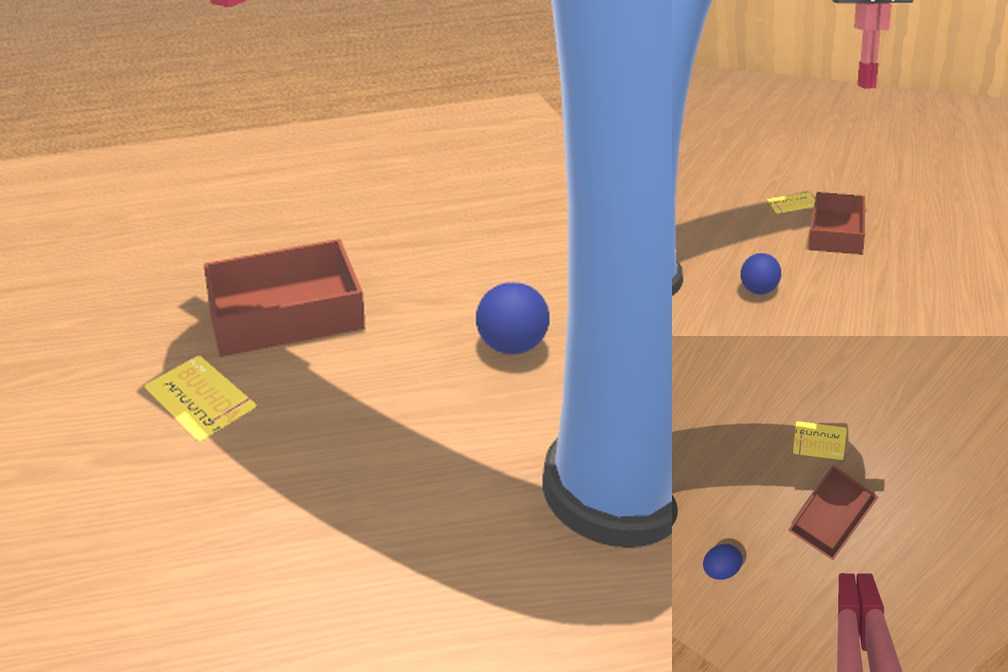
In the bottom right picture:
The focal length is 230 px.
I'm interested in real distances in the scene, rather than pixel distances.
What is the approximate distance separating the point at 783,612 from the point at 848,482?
0.269 metres

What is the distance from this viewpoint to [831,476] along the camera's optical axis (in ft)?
1.271

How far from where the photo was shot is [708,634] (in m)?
0.427

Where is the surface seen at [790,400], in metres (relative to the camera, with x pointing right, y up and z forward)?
(-0.081, 0.172, 0.377)

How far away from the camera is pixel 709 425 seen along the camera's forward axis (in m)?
0.383

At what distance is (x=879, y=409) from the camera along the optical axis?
0.376 metres

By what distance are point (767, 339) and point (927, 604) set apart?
1.751 feet

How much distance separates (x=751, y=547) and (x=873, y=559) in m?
0.218

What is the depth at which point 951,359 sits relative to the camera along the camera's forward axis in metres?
0.366

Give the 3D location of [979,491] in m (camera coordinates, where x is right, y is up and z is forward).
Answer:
(0.247, 0.022, 0.390)

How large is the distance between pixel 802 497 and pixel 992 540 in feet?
1.147

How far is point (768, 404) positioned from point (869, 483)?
21.4 centimetres

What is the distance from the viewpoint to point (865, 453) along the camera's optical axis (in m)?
0.385

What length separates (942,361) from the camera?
1.202 feet

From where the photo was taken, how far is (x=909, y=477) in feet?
1.276

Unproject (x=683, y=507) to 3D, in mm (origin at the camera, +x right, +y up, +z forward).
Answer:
(-270, -5, 399)

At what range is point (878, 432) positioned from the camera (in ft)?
1.249

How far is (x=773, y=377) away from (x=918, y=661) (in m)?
0.575
